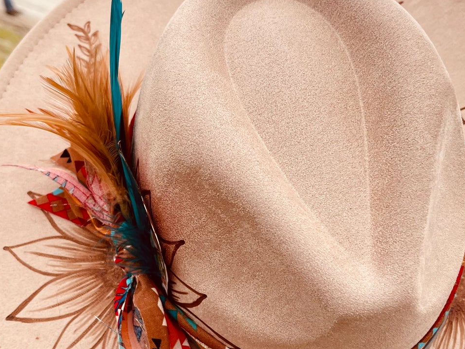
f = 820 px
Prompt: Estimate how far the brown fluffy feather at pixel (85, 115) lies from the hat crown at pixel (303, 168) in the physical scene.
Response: 11.0 cm.

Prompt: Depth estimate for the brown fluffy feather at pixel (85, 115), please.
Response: 39.0 cm.

